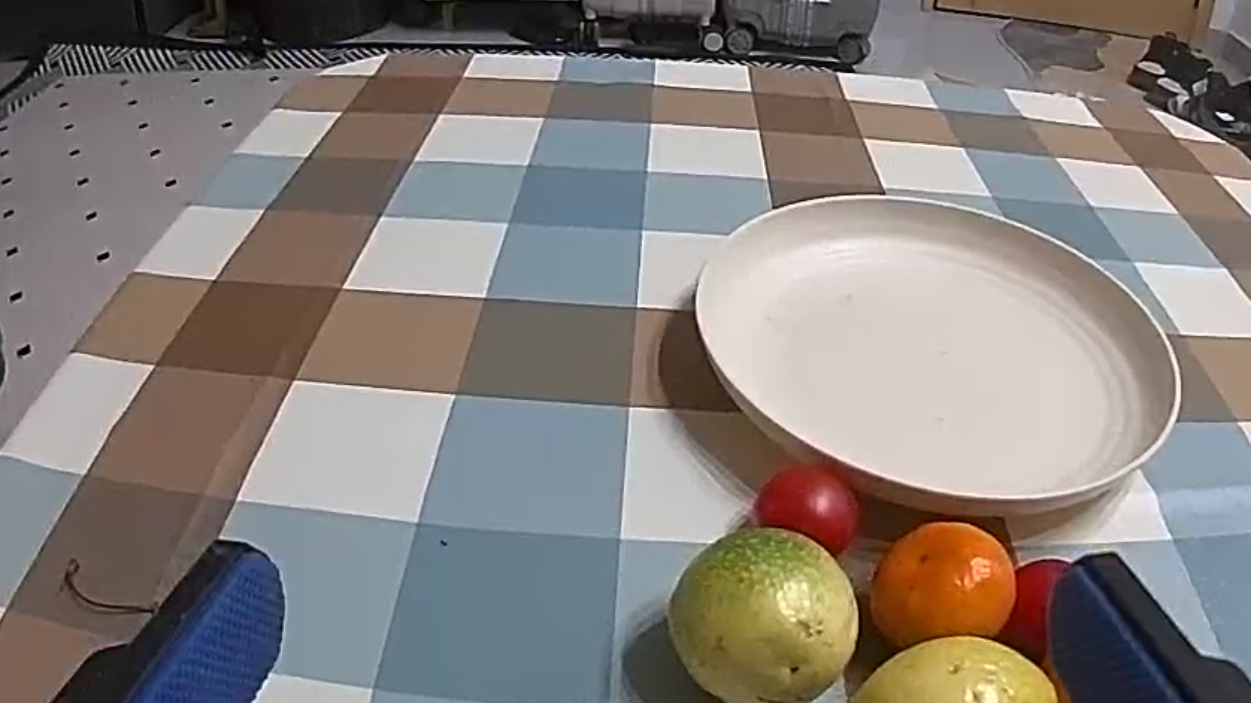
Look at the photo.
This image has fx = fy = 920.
Tell me the distance from the viewpoint to the greener fruit at [766, 620]. Measure in centimeters. Digits only. Answer: 20.9
is the greener fruit at [766, 620] thinner than 10 cm across
Write 1 for yes and 0 for no. Answer: 1
